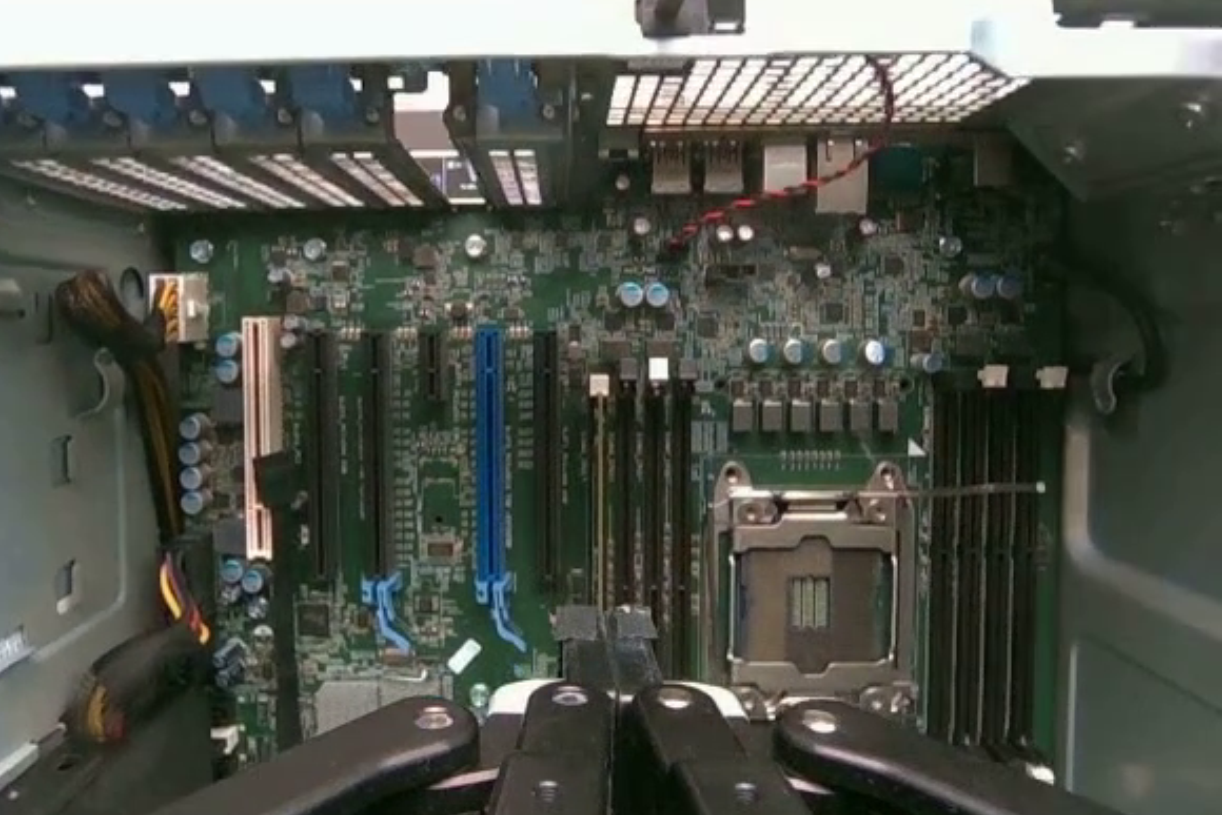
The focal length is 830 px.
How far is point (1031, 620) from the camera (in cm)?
29.8
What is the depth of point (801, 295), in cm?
29.8
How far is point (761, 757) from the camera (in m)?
0.089
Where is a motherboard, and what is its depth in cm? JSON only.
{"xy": [770, 436], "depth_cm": 30.0}
